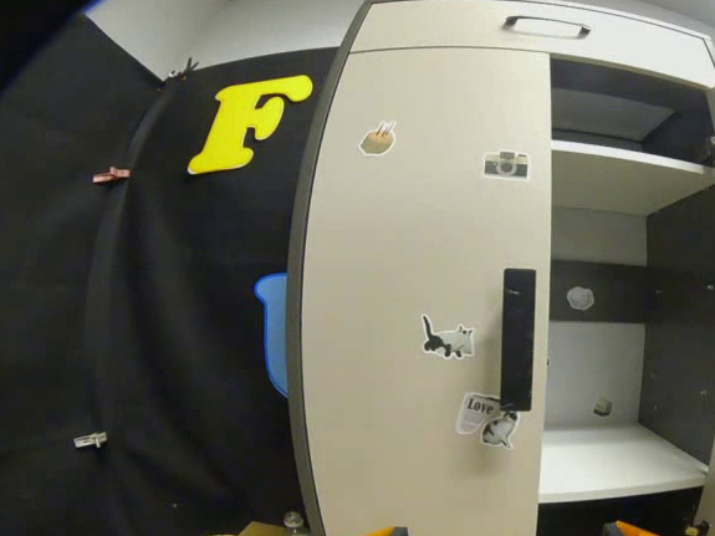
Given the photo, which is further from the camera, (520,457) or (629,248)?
(629,248)

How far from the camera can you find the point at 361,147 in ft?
1.407

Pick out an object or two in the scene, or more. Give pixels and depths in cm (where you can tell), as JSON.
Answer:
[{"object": "black handle", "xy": [517, 337], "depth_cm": 32.2}, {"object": "pale shoe cabinet", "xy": [466, 23]}]

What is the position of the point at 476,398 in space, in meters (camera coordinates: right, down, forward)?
(0.113, 0.144, 0.354)

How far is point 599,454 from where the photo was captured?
0.425 m

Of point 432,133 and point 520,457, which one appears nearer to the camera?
point 520,457

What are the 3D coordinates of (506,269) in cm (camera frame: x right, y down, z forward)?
(13.1, -0.1, 33.4)

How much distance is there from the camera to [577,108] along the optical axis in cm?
53.4

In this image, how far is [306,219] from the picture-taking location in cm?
43.0

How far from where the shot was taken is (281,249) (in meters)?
0.839

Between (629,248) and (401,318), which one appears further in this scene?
(629,248)

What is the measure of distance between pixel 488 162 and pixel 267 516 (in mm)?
959

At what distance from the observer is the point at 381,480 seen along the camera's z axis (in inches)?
14.56

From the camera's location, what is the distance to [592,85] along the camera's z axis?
0.444m

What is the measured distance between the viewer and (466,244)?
37.9cm

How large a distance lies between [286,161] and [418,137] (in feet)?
1.738

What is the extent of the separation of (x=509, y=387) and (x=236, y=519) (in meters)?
0.893

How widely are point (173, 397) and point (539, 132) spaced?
945mm
